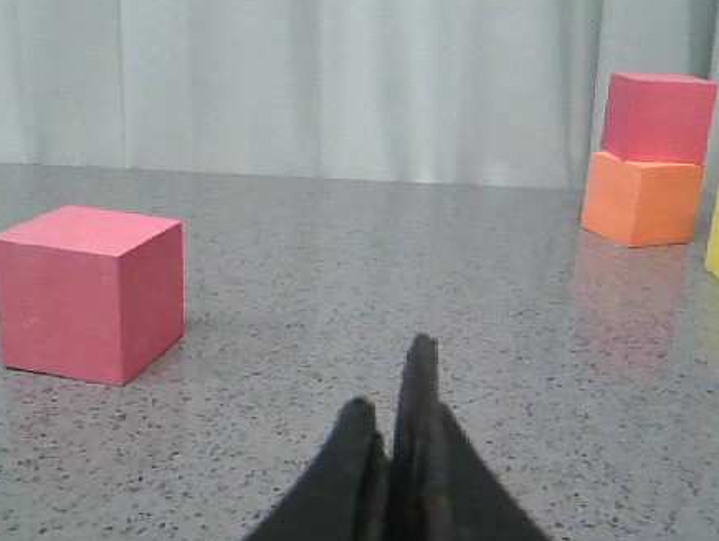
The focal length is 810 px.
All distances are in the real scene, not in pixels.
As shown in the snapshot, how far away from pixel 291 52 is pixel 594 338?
1.428ft

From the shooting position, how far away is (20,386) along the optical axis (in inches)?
14.23

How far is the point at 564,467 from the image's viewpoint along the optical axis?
1.021 ft

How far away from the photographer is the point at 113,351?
359 millimetres

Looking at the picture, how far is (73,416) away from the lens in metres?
0.338

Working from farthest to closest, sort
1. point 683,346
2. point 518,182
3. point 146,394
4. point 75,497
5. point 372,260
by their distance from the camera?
point 518,182 > point 372,260 > point 683,346 > point 146,394 > point 75,497

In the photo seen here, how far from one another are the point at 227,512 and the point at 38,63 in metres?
0.596

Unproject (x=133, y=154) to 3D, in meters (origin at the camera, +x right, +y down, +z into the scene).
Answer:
(-0.212, -0.109, 0.778)

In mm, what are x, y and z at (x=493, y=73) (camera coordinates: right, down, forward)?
(125, -183, 751)

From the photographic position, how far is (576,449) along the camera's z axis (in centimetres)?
32.5

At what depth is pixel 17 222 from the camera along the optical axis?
59.9cm

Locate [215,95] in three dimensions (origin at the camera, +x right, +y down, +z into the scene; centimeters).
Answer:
(-13.2, -16.1, 75.8)

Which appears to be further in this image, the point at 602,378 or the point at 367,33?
the point at 367,33

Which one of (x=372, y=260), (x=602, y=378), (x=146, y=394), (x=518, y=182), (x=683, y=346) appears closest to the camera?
(x=146, y=394)

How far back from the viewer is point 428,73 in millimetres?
751

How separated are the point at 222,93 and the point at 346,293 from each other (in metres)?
0.346

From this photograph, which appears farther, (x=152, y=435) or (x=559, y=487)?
(x=152, y=435)

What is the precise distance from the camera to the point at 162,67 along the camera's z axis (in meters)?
0.751

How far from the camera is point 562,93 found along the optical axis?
758mm

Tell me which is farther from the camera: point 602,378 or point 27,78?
point 27,78

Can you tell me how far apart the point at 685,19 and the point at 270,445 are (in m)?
0.608

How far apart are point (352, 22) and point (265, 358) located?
434 mm

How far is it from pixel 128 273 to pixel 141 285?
0.56 inches
